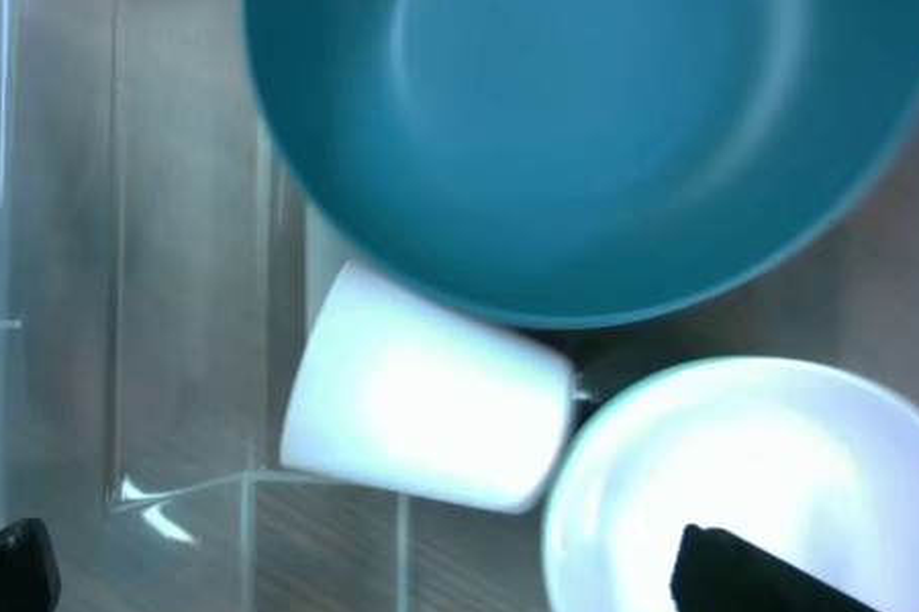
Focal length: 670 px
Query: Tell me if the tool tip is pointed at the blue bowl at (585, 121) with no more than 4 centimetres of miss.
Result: No.
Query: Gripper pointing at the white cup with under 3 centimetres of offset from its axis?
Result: No.
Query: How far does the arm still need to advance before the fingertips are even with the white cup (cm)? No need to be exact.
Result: 10
